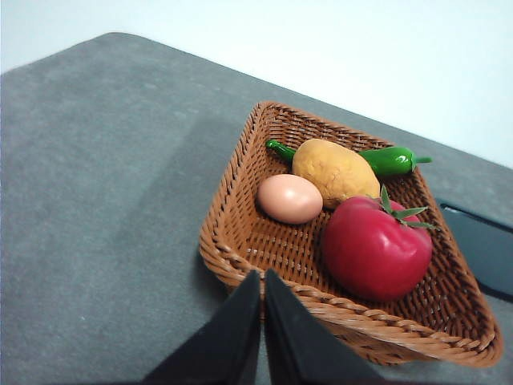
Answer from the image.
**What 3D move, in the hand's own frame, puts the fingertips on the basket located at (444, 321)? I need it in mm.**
The fingertips will meet the basket located at (444, 321) after a gripper-frame move of 123 mm to the right, 99 mm down and 99 mm forward.

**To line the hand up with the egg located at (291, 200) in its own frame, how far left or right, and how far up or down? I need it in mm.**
To line the gripper up with the egg located at (291, 200) in its own frame, it should move 23 mm to the right and 43 mm down.

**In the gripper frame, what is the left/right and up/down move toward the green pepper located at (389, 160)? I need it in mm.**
It's 136 mm to the right and 35 mm down.

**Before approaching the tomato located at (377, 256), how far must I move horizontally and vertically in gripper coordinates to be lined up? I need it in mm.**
The alignment correction needed for the tomato located at (377, 256) in the end effector's frame is 76 mm to the right and 56 mm down.

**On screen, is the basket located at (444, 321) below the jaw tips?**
Yes.

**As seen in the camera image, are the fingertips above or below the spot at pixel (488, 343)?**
In the camera image, the fingertips are above the spot at pixel (488, 343).

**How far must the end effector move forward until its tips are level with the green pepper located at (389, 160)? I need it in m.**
Roughly 0.277 m ahead of the tips.

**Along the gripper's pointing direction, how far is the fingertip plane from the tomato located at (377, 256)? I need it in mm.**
111 mm from the fingertips.

